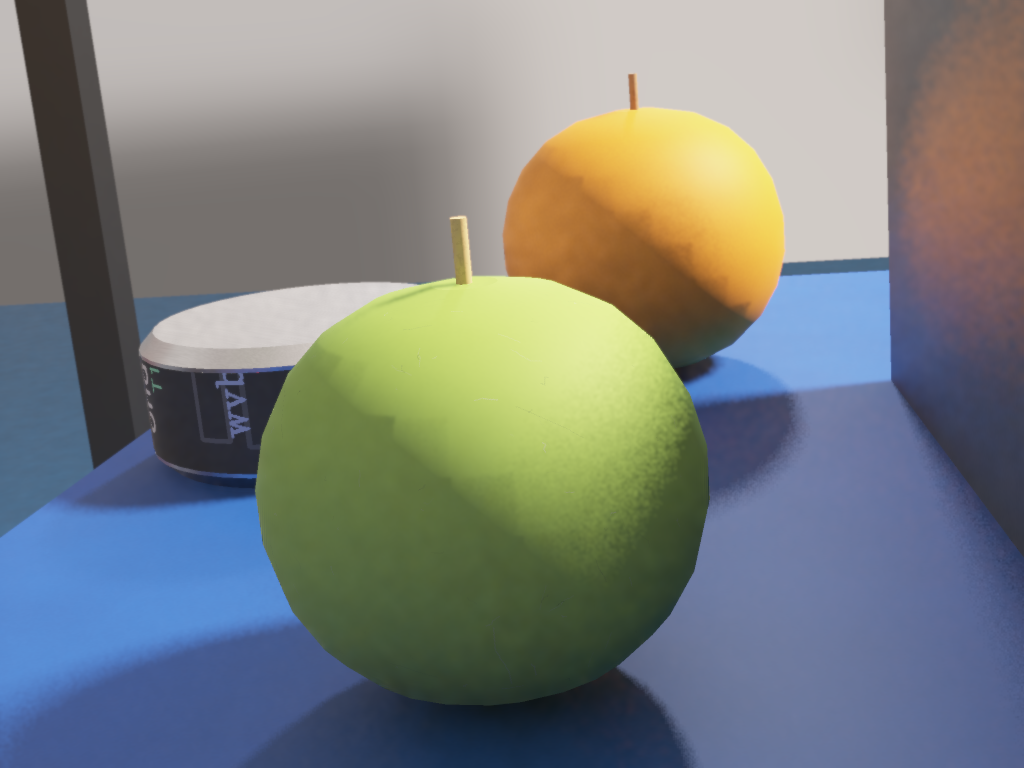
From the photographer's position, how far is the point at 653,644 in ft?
0.794

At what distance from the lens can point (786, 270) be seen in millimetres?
4500

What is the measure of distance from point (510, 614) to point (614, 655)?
0.022 meters

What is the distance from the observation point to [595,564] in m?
0.197

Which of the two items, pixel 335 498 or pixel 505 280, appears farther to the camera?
pixel 505 280

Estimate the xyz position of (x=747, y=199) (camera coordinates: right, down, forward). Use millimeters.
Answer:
(64, -50, 387)

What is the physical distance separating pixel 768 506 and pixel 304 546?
0.424 feet

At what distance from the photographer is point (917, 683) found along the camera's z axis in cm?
22.1

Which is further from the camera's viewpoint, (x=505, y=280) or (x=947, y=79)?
(x=947, y=79)

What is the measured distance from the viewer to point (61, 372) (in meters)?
3.977

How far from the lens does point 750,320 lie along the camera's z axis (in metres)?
0.404

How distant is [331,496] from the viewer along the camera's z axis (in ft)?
0.652

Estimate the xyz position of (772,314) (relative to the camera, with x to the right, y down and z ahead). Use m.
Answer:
(0.088, -0.023, 0.479)

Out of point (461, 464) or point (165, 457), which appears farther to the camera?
point (165, 457)

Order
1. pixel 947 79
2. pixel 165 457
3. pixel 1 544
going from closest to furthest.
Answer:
pixel 947 79, pixel 1 544, pixel 165 457

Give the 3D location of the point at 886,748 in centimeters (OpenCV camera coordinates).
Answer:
(5.4, 5.2, 20.3)

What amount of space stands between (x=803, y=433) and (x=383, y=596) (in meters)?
0.177

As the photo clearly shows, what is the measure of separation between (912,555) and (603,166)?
15.5 cm

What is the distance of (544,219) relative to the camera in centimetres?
39.0

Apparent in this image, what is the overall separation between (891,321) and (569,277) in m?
0.087

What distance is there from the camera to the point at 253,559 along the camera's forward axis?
29.8 centimetres

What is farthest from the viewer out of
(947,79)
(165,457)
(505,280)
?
(165,457)

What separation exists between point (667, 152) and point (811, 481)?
0.365ft
